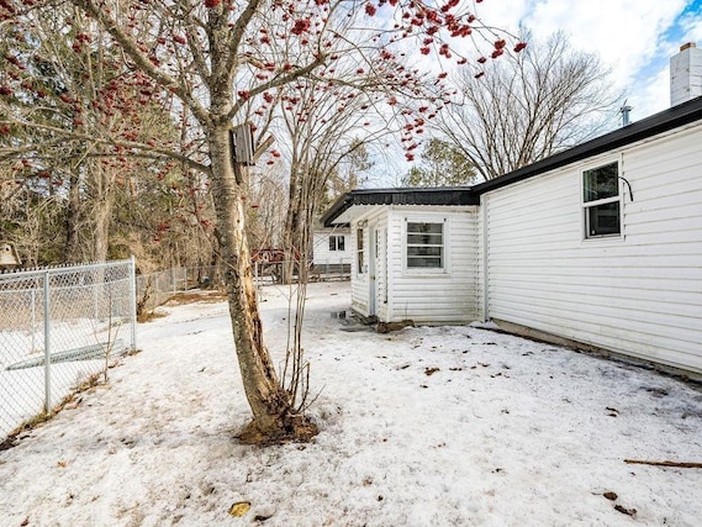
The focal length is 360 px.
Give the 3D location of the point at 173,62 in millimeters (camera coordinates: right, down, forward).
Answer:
(-1812, -2057, 3750)

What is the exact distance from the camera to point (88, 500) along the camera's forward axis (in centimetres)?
232

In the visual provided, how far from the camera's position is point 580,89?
52.1 feet

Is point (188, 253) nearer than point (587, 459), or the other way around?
point (587, 459)

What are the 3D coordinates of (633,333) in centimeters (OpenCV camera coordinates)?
(362, 90, 451)

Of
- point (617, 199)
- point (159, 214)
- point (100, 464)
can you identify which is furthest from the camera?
point (159, 214)

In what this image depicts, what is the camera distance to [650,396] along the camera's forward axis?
11.4 feet

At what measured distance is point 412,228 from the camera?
7437mm

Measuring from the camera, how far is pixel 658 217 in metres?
4.23

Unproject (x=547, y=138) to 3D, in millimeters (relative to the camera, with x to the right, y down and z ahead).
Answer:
(9410, -5955, 16971)

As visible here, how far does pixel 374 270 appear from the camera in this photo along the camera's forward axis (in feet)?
27.4

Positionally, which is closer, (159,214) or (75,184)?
(75,184)

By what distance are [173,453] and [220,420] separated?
58 cm

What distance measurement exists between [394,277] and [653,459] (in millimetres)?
5136

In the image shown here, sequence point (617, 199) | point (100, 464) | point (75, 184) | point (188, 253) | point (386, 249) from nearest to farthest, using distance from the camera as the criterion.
point (100, 464) → point (617, 199) → point (386, 249) → point (75, 184) → point (188, 253)

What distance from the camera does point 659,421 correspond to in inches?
118

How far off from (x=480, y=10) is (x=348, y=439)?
3.23m

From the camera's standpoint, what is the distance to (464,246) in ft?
24.8

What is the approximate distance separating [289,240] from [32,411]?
10.4ft

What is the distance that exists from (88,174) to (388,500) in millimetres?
12035

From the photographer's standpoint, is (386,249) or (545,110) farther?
(545,110)

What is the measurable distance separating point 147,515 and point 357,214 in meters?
7.50

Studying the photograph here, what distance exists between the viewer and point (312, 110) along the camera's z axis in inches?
101
